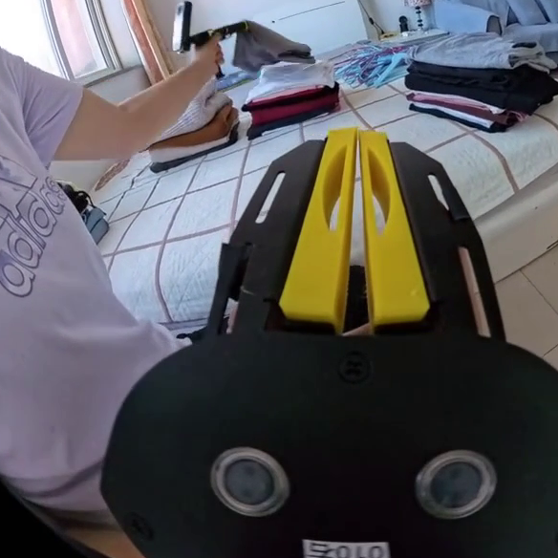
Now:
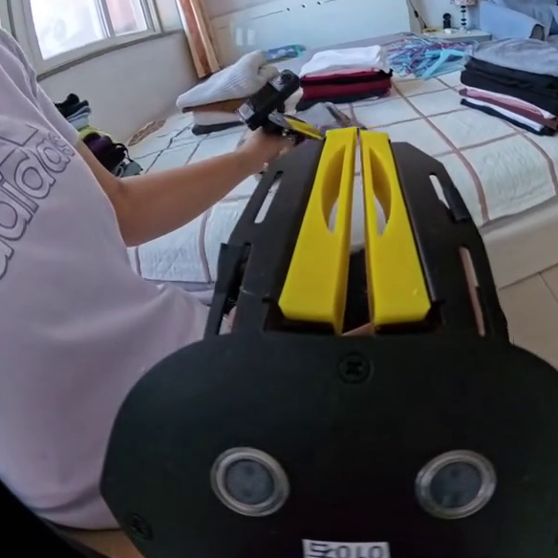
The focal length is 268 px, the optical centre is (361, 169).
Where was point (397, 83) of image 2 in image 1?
[347, 96]
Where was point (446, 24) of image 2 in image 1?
[403, 27]
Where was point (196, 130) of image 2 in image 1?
[154, 168]
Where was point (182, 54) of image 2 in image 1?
[142, 89]
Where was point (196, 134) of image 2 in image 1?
[155, 172]
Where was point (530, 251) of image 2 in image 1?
[504, 250]
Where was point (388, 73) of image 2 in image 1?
[334, 87]
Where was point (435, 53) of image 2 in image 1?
[386, 59]
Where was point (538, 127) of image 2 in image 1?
[488, 124]
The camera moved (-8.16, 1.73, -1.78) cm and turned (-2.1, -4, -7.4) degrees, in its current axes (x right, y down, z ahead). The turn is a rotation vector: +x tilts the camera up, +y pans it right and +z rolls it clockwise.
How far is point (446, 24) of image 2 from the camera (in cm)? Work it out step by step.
Match in image 1: (403, 27)
Lens distortion: too large to triangulate
Estimated depth ≈ 232.5 cm
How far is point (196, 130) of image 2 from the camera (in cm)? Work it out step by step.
Match in image 1: (154, 168)
Lens distortion: too large to triangulate
Estimated depth ≈ 88.3 cm
